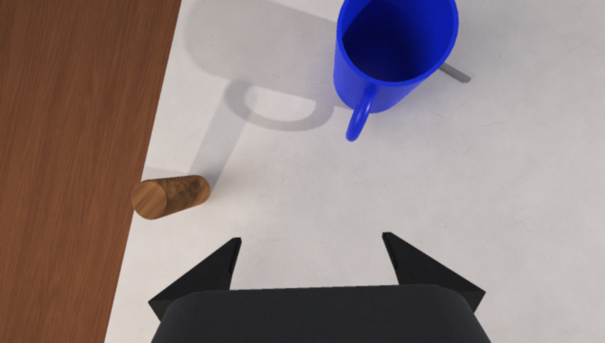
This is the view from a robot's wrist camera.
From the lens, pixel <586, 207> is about 229 mm away.
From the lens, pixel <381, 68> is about 239 mm away.
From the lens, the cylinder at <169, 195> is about 197 mm away.
